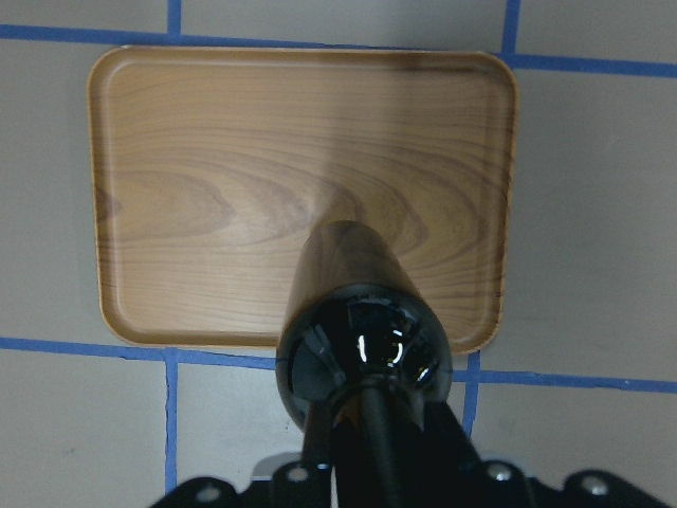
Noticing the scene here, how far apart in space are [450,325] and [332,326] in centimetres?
21.9

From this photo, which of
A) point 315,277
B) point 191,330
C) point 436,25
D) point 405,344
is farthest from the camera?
point 191,330

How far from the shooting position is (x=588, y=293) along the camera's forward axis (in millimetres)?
382

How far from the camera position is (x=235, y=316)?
388 millimetres

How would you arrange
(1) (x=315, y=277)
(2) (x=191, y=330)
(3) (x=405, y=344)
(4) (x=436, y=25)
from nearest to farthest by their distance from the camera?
(3) (x=405, y=344) < (1) (x=315, y=277) < (4) (x=436, y=25) < (2) (x=191, y=330)

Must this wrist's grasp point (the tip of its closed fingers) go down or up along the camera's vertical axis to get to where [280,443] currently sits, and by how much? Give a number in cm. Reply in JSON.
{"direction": "down", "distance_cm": 10.1}

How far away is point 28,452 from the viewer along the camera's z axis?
414 mm

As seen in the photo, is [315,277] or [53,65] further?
[53,65]

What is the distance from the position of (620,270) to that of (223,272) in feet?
1.010

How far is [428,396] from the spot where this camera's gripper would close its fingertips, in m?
0.031

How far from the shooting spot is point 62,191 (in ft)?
1.232

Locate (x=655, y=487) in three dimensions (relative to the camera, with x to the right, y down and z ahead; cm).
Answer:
(26.2, 19.7, 40.8)

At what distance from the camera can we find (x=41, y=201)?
37.7 centimetres

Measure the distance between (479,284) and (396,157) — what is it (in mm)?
117

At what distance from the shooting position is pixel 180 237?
378 millimetres

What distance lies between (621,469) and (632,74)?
31.5cm

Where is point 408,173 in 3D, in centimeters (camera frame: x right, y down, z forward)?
(4.9, -6.0, 36.5)

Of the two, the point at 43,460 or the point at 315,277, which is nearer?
the point at 315,277

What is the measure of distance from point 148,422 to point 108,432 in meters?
0.036

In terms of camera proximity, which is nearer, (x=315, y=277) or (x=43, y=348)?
(x=315, y=277)

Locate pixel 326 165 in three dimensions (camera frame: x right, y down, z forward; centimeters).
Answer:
(-1.3, -6.5, 36.6)

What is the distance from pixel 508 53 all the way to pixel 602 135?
3.66 inches

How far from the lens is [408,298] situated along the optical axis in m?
0.192

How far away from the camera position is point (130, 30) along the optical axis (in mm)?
355

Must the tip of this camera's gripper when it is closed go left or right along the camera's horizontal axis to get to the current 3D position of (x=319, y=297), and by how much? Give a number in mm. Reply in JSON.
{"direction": "left", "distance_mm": 21}

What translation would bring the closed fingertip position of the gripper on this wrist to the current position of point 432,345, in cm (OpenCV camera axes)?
(2.2, -2.3, 2.7)

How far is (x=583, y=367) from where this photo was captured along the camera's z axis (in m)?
0.392
